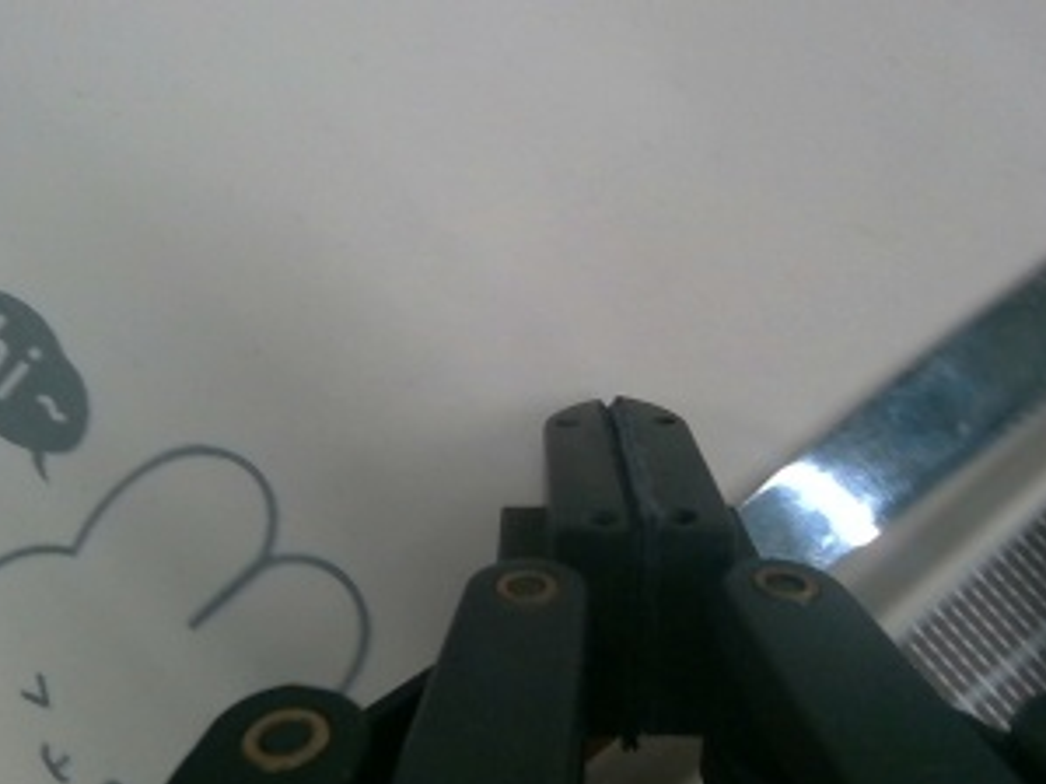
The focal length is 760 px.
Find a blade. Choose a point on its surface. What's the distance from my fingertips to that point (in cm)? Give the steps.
Where the fingertips would meet: pixel (597, 477), depth ~ 11.2 cm
Blade: pixel (974, 386), depth ~ 11.0 cm
Forward = object depth - fingertip depth = 11.0 - 11.2 = -0.2 cm
Right of the fingertips ~ 5.5 cm
Down from the fingertips ~ -1.3 cm
Distance = sqrt(forward**2 + right**2 + down**2) = sqrt((-0.2)**2 + 5.5**2 + (-1.3)**2) = 5.7 cm
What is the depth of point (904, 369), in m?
0.111
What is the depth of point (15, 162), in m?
0.127
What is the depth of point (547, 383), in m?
0.116
